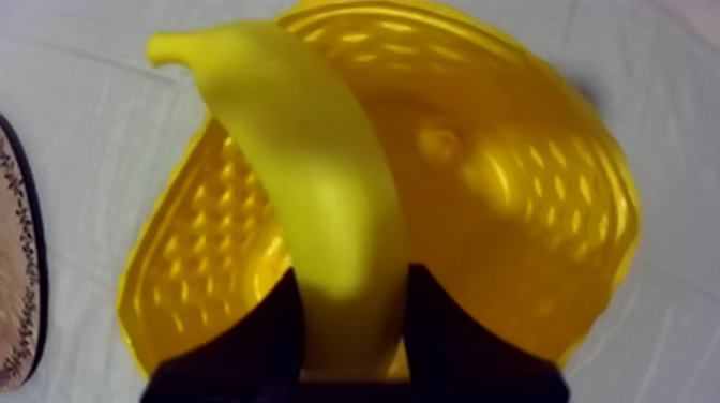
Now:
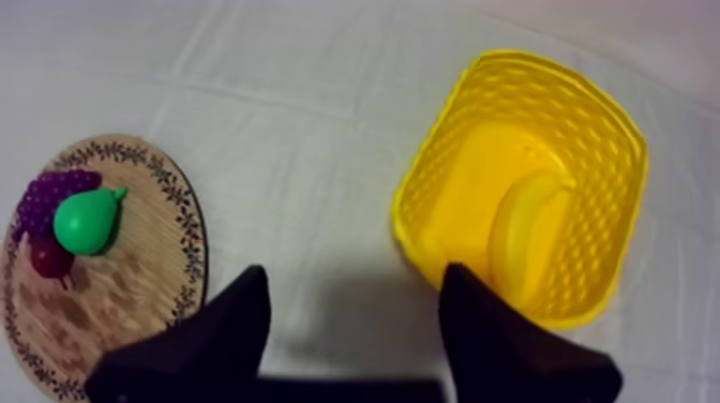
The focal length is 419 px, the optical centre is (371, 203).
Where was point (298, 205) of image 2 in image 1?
[120, 203]
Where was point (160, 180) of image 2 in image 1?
[3, 164]
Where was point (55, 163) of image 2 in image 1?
out of view
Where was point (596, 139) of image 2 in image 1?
[559, 161]
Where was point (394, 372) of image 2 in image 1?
out of view
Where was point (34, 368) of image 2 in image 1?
out of view
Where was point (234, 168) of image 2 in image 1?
[63, 149]
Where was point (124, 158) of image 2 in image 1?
out of view
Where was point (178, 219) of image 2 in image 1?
[17, 212]
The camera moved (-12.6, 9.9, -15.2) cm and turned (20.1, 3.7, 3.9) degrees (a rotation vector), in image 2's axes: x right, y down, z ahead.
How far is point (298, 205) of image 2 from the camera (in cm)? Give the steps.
In image 1: (120, 203)
Lens distortion: too large to triangulate
Depth by eye ≈ 38.4 cm
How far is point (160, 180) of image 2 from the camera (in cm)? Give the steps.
In image 1: (3, 164)
Lens distortion: too large to triangulate
Depth by eye ≈ 38.3 cm
